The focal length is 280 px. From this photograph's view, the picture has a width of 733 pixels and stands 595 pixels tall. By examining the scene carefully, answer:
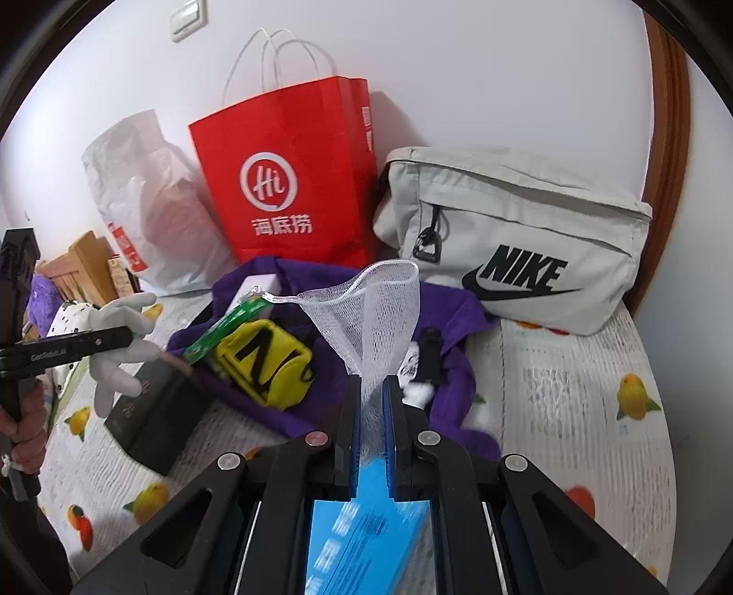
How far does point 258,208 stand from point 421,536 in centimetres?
41.7

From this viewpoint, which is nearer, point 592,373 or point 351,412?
point 351,412

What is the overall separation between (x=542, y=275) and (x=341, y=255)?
0.257 m

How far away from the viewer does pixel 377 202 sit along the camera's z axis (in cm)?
38.6

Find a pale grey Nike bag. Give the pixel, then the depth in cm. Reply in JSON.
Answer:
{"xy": [518, 247], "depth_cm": 25.7}

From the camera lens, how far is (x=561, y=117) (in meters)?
0.270

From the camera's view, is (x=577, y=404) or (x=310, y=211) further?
(x=310, y=211)

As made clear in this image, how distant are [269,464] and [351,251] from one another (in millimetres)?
330

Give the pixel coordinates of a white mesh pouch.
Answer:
[371, 316]

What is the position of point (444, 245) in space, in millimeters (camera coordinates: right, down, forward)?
(78, -72, 293)

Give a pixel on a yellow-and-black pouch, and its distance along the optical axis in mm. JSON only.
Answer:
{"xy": [266, 362], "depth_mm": 274}

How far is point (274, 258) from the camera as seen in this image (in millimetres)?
397

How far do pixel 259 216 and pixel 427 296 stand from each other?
0.254 metres

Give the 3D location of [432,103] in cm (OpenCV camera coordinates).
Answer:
(8.5, -29.4, 31.2)

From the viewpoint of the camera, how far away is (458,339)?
26.9 centimetres

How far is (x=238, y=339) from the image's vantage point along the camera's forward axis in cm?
27.9

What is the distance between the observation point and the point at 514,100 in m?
0.278

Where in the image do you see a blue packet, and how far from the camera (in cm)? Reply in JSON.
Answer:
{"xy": [367, 531], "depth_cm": 13.0}

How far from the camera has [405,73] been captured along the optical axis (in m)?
0.287

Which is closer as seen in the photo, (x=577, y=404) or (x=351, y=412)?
(x=351, y=412)

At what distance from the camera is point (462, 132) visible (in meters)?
0.332
